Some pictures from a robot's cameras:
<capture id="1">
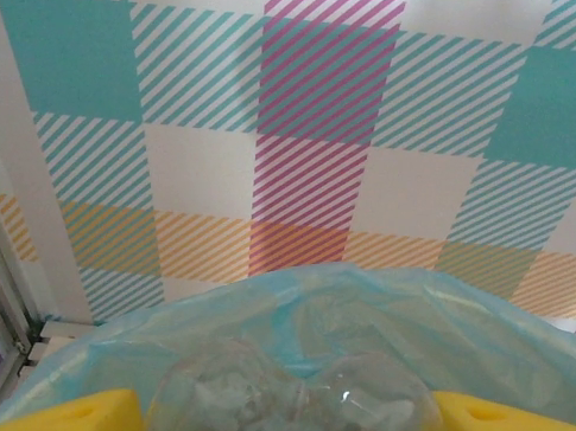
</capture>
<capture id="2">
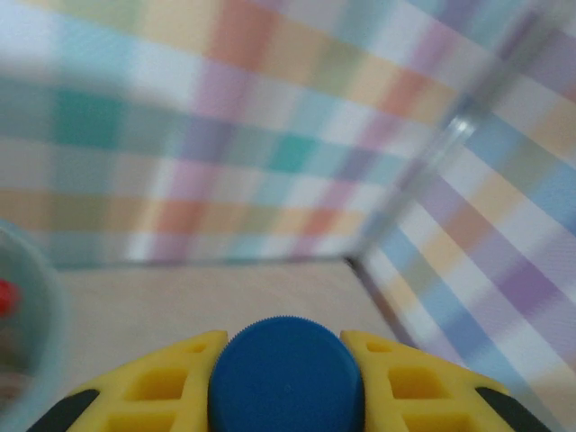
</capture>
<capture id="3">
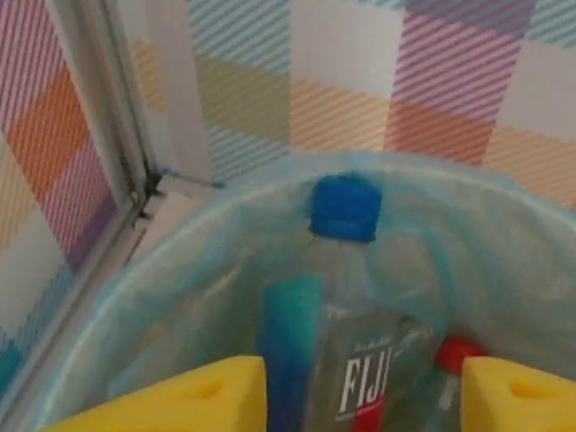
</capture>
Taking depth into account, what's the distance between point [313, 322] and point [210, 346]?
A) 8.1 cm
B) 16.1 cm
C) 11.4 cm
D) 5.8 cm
D)
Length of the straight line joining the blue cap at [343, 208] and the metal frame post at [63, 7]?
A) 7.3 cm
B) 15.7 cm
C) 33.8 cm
C)
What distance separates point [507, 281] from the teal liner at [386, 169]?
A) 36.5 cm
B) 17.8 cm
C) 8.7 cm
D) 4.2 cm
C)
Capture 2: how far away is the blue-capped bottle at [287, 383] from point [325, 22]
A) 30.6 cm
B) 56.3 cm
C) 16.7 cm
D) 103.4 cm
B)
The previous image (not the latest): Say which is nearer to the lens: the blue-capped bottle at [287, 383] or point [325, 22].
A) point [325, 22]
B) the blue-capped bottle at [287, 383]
B)
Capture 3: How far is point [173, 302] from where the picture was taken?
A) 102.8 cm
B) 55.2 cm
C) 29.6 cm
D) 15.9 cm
C)
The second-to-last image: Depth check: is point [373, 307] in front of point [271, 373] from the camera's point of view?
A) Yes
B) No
B)
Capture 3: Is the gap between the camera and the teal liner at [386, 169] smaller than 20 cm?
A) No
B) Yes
A)
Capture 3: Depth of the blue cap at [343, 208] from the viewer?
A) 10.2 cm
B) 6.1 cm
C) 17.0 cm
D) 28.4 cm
D)
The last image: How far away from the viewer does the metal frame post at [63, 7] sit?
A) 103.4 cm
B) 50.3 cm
B)
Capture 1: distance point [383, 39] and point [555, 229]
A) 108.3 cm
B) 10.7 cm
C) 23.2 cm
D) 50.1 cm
C)
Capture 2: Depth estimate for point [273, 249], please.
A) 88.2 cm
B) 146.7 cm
A)
